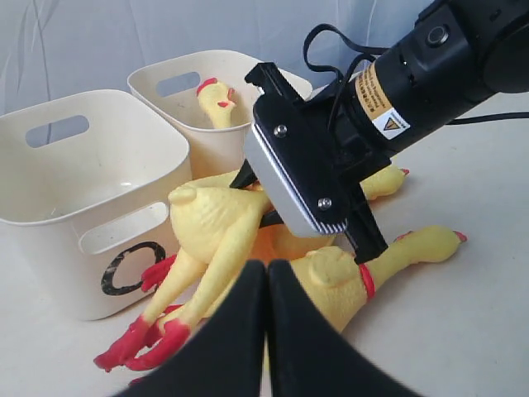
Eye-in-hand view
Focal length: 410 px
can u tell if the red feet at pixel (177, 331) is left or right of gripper Left.
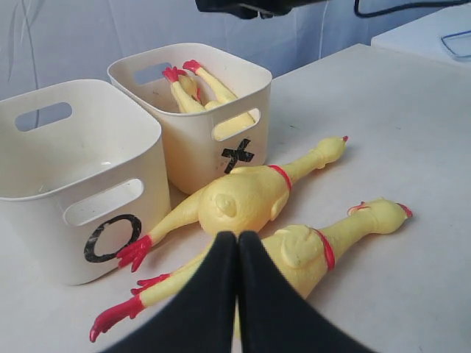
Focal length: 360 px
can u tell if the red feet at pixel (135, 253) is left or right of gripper Left.
